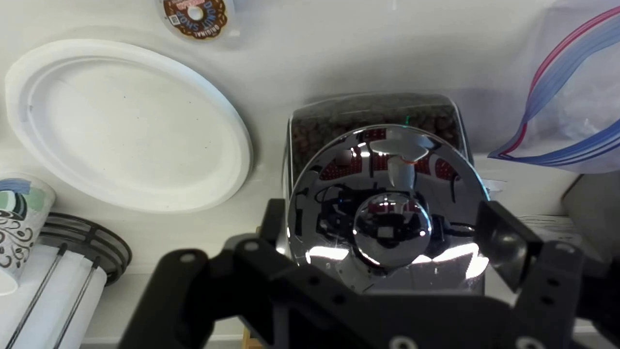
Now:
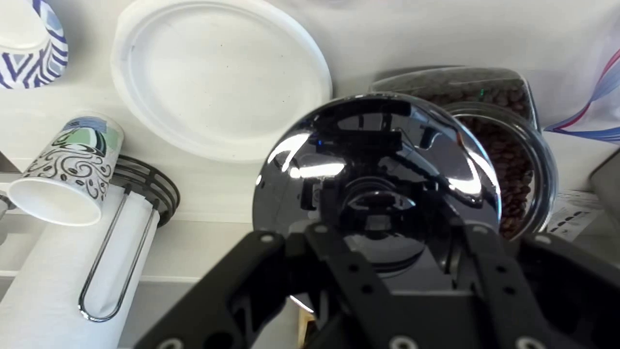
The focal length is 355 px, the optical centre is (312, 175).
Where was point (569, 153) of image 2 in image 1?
[529, 177]
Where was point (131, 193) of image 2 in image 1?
[67, 252]
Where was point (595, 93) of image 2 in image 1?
[527, 112]
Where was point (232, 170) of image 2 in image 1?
[175, 220]
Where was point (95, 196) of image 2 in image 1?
[6, 264]
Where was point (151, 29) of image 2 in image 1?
[45, 88]
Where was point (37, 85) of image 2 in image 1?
out of view
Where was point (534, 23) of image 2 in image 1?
[447, 45]
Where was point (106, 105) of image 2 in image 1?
[28, 166]
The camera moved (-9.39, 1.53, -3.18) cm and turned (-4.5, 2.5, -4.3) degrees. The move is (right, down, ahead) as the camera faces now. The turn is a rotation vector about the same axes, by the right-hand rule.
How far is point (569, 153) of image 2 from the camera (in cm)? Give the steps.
Match in image 1: (529, 177)
Lens distortion: small
Corrected for the turn = (529, 177) rotated by (4.5, -2.5, 4.3) degrees = (509, 165)
Disparity in x = 509 - 569 = -60 px
Pixels from centre = 509 - 312 = 197 px
Depth = (focal length * move right - pixels from centre * move ahead) / disparity = (355 * (-9.39) - 197 * (-3.18)) / (-60) = (-3333.45 - (-626.46)) / (-60) = -2706.99 / (-60) = 45.1 cm
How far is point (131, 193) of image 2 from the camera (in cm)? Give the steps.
Match in image 1: (67, 252)
Lens distortion: small
Corrected for the turn = (67, 252) rotated by (4.5, -2.5, 4.3) degrees = (42, 206)
Disparity in x = 42 - 131 = -89 px
Pixels from centre = 42 - 312 = -270 px
Depth = (focal length * move right - pixels from centre * move ahead) / disparity = (355 * (-9.39) - (-270) * (-3.18)) / (-89) = (-3333.45 - 858.6) / (-89) = -4192.05 / (-89) = 47.1 cm
